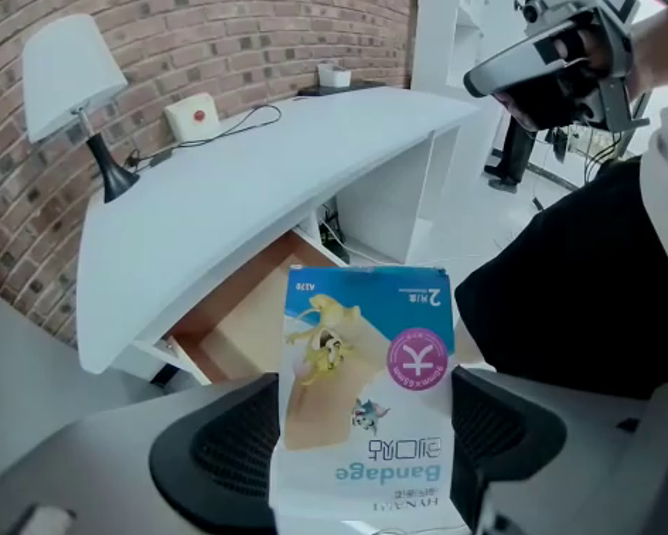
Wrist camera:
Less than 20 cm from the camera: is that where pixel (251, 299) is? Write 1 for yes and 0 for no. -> 0
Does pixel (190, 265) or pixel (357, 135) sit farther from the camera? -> pixel (357, 135)
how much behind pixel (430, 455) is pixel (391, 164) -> about 68.5 cm
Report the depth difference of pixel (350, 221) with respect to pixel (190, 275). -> about 97.9 cm
